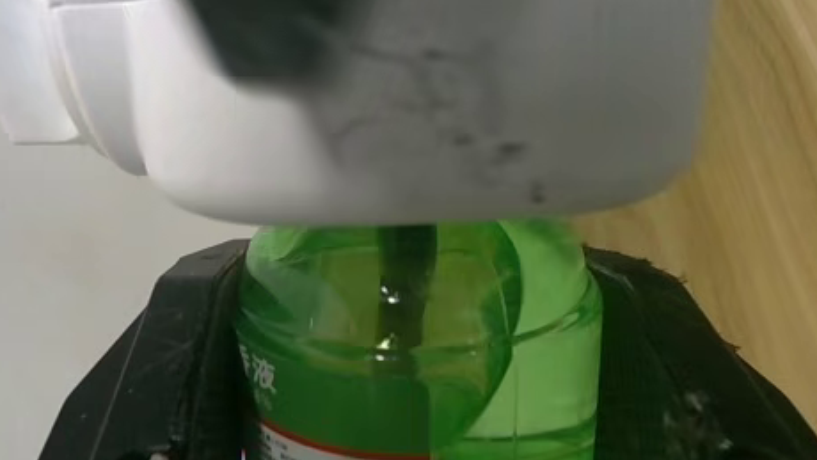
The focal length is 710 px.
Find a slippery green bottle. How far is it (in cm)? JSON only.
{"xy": [423, 359], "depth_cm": 6.5}
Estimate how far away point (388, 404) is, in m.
0.065
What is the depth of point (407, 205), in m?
0.055
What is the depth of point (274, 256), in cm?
7.6
